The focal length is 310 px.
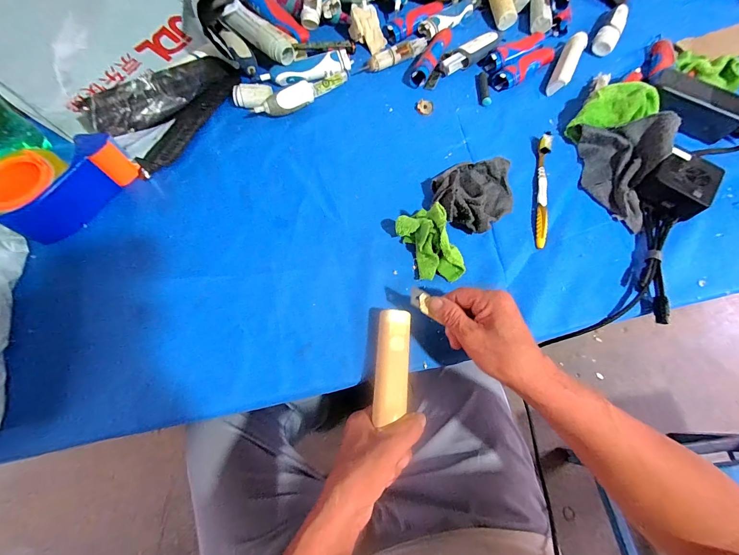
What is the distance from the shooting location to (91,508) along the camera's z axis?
0.84m

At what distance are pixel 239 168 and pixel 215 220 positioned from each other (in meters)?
0.09

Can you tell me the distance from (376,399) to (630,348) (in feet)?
3.58

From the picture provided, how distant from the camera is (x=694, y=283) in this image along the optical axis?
0.40 metres

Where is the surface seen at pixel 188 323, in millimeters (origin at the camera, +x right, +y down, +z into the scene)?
(-215, 55, 372)

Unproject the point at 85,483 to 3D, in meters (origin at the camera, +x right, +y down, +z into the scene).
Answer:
(-0.766, 0.556, 0.846)

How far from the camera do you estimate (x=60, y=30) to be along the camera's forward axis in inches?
18.85

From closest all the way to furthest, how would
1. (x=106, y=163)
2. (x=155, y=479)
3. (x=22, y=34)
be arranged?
1. (x=106, y=163)
2. (x=22, y=34)
3. (x=155, y=479)

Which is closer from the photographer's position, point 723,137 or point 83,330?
point 83,330

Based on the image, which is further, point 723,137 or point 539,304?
point 723,137

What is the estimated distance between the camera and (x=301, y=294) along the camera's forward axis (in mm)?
387

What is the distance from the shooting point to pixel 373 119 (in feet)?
1.61

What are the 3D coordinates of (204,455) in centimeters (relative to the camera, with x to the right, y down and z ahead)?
(-23.0, 24.8, 43.6)

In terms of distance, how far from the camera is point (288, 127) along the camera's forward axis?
1.561 ft

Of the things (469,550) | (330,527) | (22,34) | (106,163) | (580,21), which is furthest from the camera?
(580,21)

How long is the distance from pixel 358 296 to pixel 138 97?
16.48 inches

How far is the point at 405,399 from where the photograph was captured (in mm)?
326

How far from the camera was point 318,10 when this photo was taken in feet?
1.67

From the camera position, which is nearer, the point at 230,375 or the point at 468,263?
the point at 230,375

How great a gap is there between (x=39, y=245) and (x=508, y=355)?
56.3 centimetres

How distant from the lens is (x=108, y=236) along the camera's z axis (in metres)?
0.40

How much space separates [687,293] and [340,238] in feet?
1.47

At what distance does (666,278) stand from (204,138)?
0.66 metres
